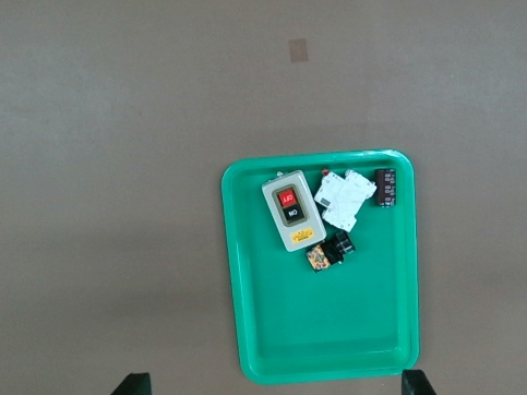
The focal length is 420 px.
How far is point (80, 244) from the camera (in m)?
0.618
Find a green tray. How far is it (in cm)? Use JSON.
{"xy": [324, 335], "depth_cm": 64.5}
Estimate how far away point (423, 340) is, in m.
0.650
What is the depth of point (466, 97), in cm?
59.1
